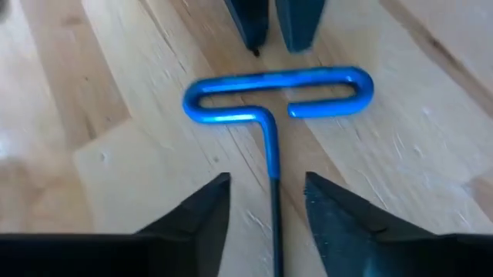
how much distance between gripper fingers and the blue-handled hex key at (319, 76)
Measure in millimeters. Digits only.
69
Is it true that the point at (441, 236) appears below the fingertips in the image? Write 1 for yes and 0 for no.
1
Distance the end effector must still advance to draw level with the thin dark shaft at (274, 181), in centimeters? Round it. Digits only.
2
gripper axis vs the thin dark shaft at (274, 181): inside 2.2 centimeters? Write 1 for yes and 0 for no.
1
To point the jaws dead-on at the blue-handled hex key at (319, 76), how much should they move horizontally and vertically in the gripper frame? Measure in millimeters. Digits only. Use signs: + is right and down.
(29, -42)
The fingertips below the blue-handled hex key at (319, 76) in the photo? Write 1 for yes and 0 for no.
1
